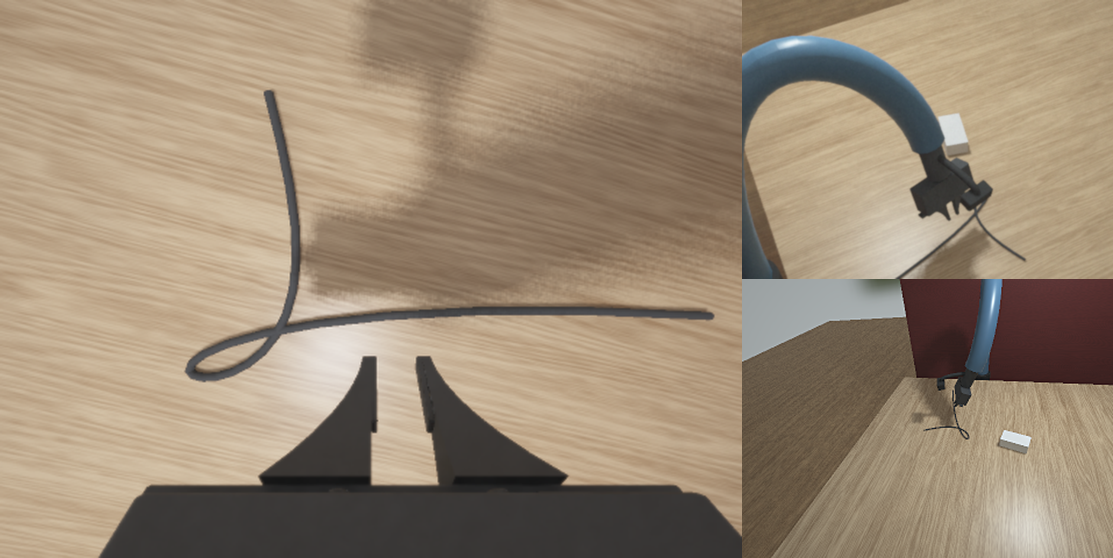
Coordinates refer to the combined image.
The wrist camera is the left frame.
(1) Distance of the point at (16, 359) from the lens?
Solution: 17.4 centimetres
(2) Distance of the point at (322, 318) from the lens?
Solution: 17.1 centimetres
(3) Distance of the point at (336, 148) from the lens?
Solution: 15.9 centimetres
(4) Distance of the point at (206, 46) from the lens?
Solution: 15.0 centimetres
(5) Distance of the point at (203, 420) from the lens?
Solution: 18.2 centimetres
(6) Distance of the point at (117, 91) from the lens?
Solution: 15.2 centimetres
